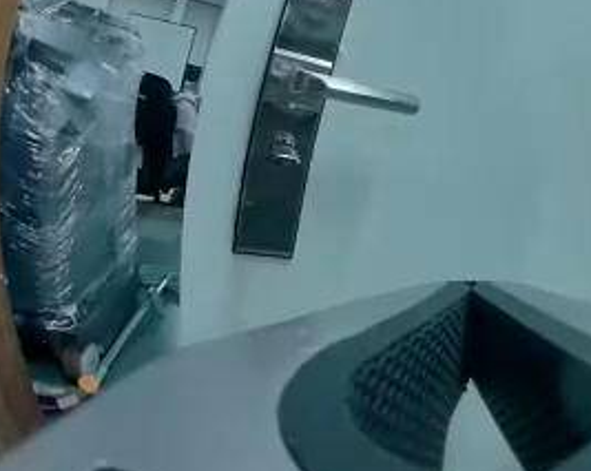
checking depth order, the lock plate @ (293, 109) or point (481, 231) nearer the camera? The lock plate @ (293, 109)
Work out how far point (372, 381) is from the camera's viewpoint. Around 8.0 centimeters
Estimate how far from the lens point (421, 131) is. Around 38.4 centimeters
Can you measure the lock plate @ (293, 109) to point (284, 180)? Around 7.9 centimeters
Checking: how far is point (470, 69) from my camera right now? Around 35.0 centimeters
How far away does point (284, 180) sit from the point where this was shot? Around 39.3 centimeters
